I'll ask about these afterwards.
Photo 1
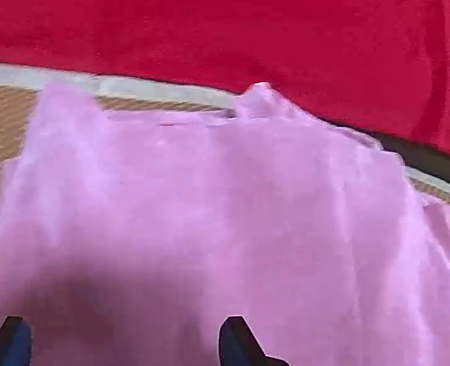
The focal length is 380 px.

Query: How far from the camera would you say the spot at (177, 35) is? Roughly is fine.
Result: 395 millimeters
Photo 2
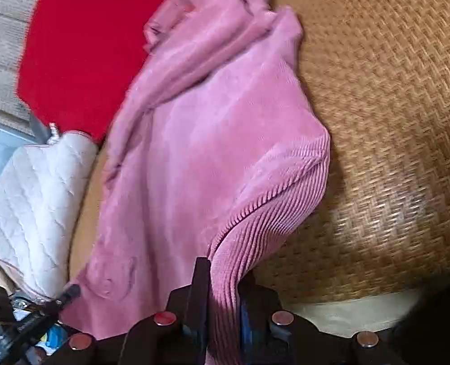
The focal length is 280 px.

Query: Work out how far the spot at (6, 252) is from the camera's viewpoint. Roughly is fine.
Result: 736 millimeters
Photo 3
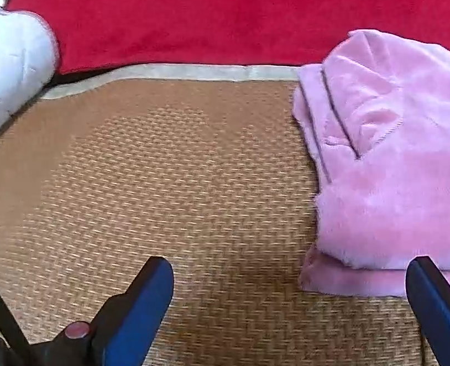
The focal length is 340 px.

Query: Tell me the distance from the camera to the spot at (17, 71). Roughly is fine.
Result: 408 millimeters
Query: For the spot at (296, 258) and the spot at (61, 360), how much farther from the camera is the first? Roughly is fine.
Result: 156 millimeters
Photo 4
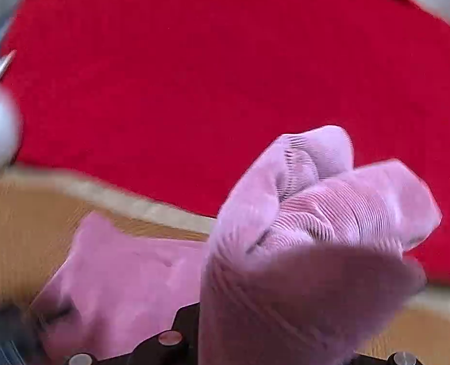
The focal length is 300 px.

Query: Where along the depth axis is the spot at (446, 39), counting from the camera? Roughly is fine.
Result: 476 millimeters
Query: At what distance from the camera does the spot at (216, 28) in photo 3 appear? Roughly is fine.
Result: 470 millimeters
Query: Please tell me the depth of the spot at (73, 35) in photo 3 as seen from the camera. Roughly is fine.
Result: 496 millimeters
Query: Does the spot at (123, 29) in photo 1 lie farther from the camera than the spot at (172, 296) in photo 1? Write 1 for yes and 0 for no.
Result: 1
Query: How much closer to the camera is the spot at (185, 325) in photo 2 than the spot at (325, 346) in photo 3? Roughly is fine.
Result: 104 millimeters
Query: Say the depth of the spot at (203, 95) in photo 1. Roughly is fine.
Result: 413 millimeters
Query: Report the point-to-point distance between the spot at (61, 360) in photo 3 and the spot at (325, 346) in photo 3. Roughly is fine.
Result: 158 millimeters
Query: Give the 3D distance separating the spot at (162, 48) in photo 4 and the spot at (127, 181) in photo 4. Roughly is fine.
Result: 254 millimeters
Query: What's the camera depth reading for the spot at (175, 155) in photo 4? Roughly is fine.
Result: 511 millimeters
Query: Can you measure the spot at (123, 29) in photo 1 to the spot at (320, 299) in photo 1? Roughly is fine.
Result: 333 millimeters
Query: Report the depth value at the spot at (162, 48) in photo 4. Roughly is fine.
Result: 500 millimeters
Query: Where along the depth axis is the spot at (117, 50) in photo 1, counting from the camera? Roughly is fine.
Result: 392 millimeters
